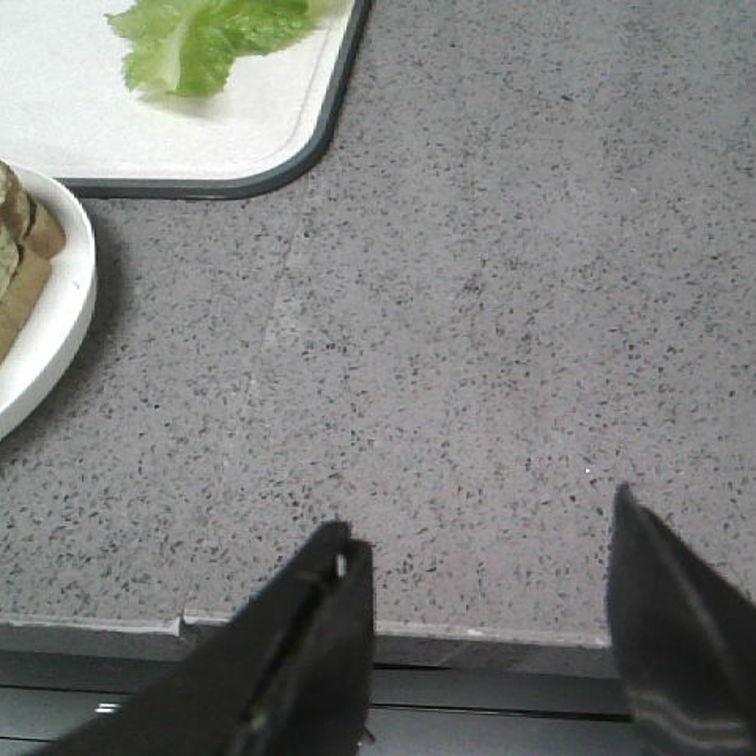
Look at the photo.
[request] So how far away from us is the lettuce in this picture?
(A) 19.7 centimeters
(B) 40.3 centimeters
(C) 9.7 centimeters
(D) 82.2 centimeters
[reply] B
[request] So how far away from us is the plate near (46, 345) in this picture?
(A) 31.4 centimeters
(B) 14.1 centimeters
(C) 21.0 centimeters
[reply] A
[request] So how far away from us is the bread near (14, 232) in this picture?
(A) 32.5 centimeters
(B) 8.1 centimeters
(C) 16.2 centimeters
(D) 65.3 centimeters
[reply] A
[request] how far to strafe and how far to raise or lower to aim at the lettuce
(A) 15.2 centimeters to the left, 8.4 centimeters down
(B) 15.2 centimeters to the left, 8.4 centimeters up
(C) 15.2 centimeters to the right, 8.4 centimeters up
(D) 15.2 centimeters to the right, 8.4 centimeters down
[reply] B
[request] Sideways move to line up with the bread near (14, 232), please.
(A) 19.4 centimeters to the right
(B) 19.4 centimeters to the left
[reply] B
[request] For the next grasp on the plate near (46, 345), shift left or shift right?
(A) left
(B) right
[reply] A
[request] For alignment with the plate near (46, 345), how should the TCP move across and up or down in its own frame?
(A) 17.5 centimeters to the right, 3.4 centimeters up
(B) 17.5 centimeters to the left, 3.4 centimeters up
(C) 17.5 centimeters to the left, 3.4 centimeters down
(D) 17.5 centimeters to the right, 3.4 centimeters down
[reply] C
